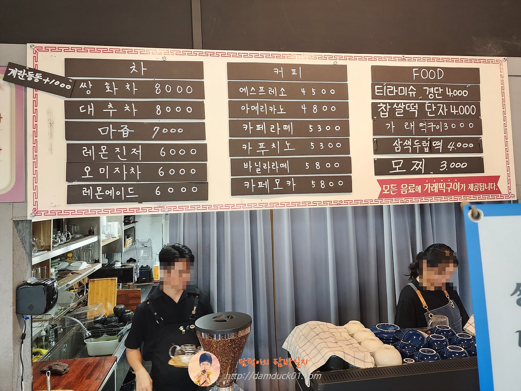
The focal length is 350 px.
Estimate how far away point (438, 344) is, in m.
1.364
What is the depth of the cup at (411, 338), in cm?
137.5
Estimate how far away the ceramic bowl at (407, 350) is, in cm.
136.1
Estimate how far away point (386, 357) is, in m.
1.238
